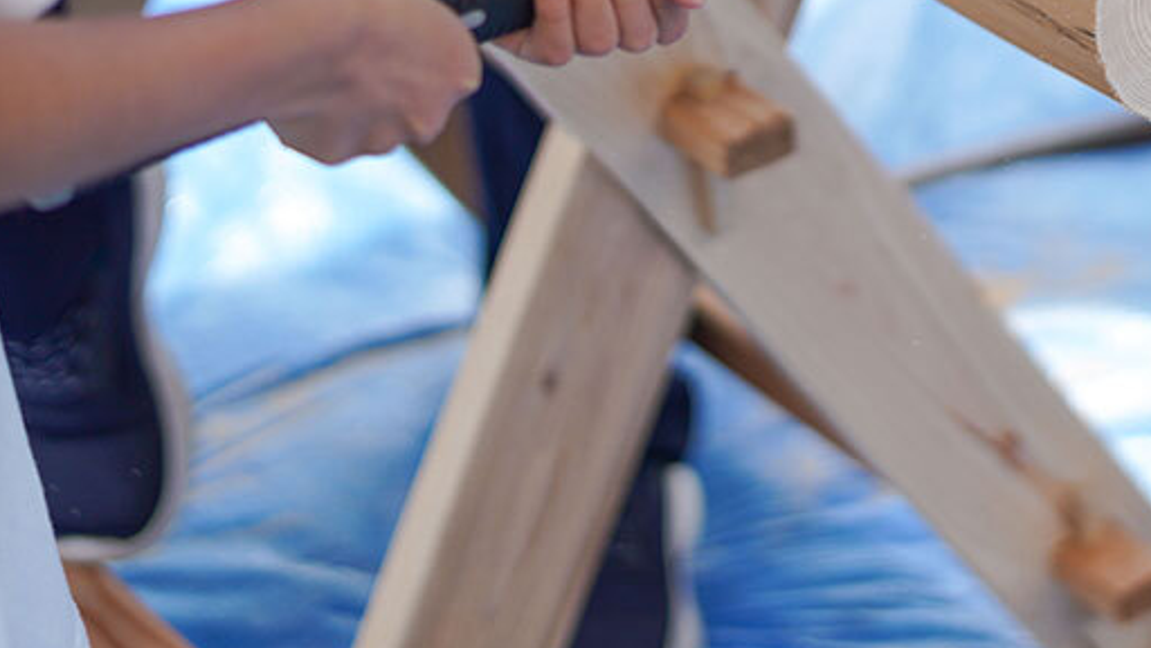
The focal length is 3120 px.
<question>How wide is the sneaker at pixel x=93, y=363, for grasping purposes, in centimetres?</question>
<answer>Maybe 9.4 cm.</answer>
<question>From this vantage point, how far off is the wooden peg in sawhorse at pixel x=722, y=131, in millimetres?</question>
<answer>Estimated at 1595 mm.</answer>
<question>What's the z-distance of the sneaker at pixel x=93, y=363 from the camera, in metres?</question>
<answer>It's 1.833 m away.</answer>
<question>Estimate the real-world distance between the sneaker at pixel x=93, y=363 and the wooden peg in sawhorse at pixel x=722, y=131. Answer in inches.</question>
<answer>Roughly 18.8 in.</answer>
